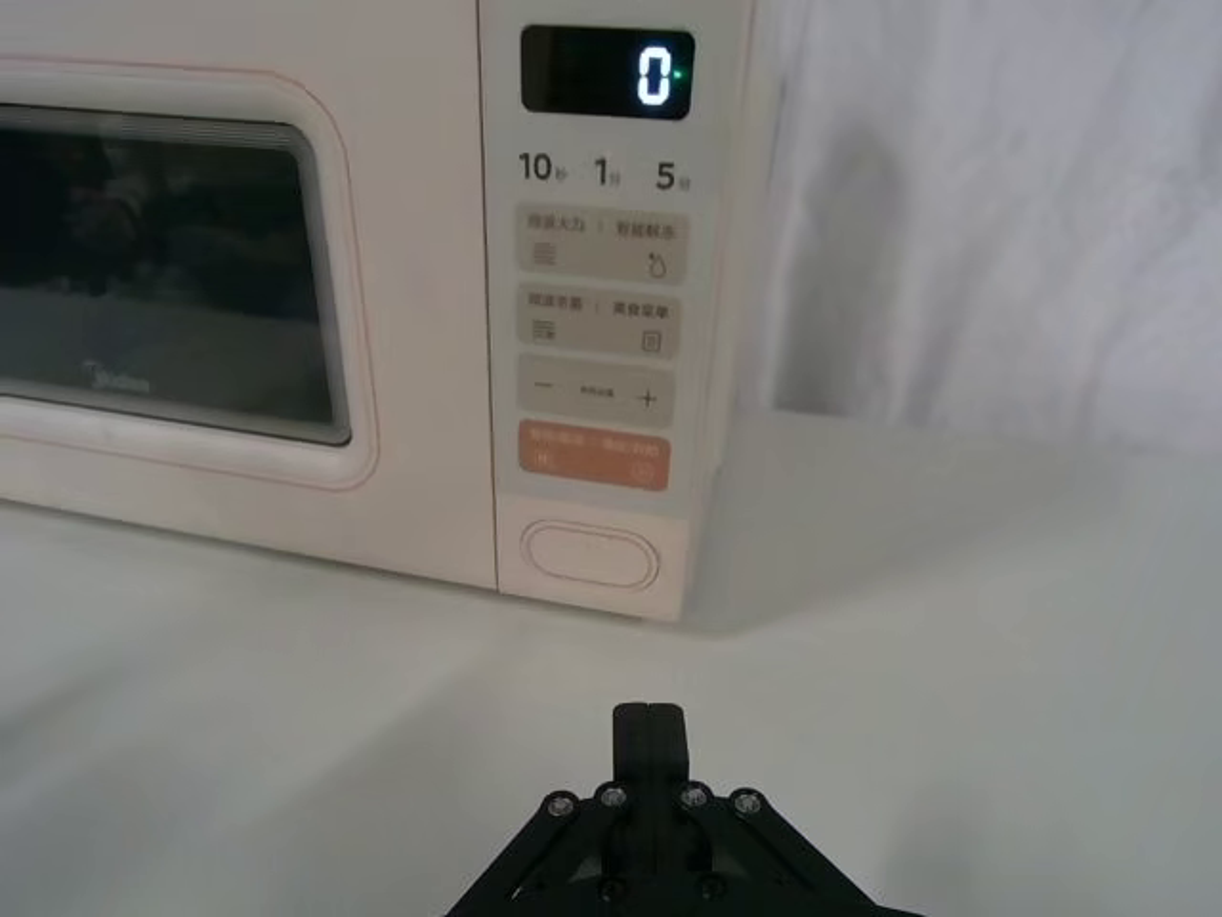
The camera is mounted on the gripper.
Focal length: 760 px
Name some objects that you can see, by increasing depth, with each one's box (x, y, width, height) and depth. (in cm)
1. white microwave oven: [0, 0, 779, 619], 26.7 cm
2. white curtain: [747, 0, 475, 451], 52.8 cm

